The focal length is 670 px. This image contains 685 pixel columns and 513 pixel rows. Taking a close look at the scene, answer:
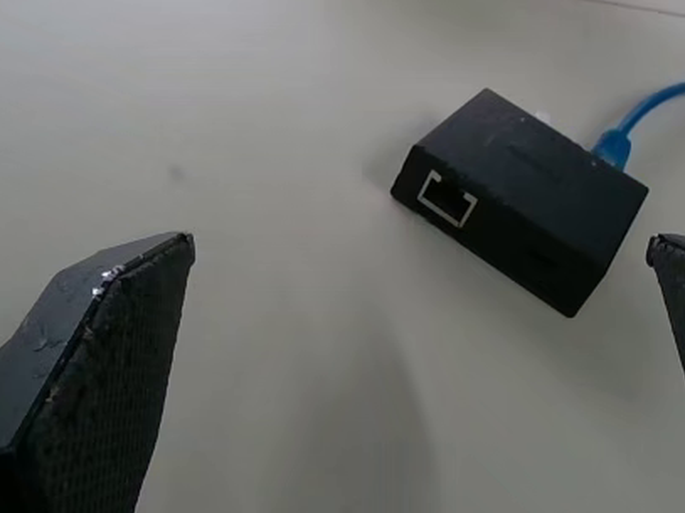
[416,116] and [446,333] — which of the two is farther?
[416,116]

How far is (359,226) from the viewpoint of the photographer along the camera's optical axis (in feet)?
0.479

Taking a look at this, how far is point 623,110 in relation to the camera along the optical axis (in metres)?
0.211

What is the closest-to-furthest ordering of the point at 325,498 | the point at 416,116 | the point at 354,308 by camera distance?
the point at 325,498, the point at 354,308, the point at 416,116

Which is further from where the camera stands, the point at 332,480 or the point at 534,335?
the point at 534,335

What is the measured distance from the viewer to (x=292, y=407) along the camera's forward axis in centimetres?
11.2

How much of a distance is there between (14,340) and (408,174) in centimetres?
9.9

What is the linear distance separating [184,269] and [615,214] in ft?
0.334

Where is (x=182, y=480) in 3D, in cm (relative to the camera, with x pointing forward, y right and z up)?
(9.4, -2.2, -3.1)

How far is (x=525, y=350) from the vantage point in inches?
5.35

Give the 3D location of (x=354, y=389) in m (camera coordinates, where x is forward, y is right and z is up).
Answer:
(0.119, 0.002, -0.023)

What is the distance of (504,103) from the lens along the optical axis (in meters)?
0.169

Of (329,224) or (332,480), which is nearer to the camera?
(332,480)

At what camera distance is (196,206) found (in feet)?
0.438

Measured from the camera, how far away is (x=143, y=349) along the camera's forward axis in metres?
0.082

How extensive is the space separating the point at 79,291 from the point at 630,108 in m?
0.193

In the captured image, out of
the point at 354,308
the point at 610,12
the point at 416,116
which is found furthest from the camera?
the point at 610,12

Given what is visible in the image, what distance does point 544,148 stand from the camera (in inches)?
6.32

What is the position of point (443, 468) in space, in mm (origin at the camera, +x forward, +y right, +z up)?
(113, 17, -35)

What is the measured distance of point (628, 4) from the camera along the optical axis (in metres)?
0.270

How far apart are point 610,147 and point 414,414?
108 millimetres
